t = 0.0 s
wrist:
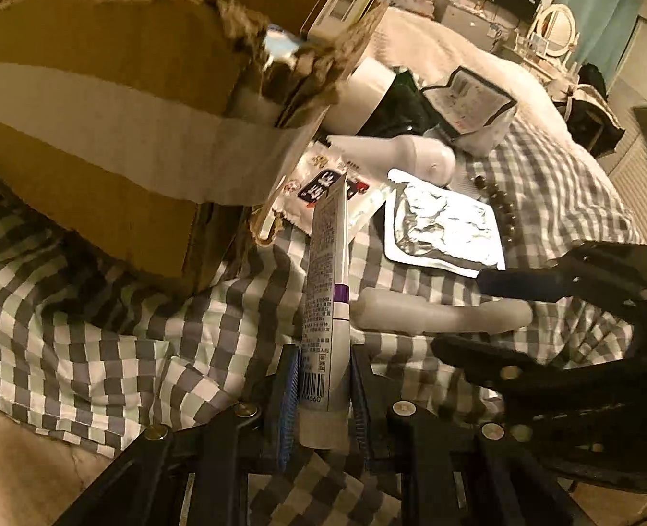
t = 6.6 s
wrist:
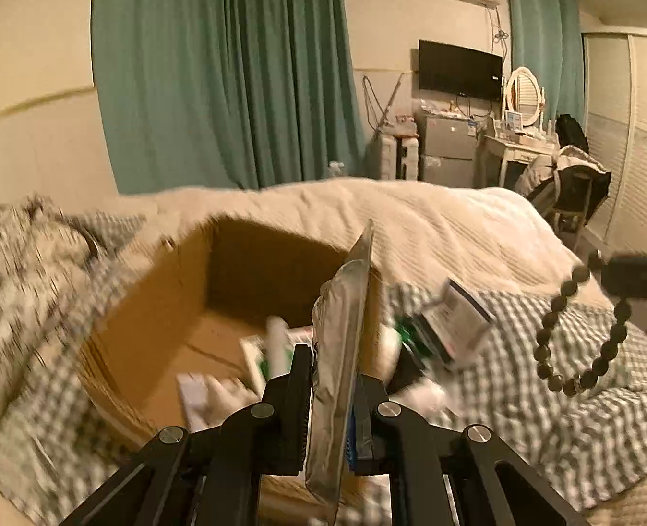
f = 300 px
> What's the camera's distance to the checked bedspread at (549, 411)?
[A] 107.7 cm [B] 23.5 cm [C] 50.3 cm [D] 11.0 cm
B
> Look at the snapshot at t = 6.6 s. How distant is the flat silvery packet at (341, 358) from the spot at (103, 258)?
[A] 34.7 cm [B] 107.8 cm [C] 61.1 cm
C
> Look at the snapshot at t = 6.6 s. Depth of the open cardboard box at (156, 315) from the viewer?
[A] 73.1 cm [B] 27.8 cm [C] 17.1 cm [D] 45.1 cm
B
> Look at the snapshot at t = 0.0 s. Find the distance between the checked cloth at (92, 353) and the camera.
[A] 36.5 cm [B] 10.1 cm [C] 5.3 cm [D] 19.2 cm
B
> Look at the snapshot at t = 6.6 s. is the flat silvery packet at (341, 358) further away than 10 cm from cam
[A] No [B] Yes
A
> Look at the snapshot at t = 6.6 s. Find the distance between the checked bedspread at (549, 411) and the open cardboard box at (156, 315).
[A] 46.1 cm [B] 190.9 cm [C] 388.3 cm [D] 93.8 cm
A
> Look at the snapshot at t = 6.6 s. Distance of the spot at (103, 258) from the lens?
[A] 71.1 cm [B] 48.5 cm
B
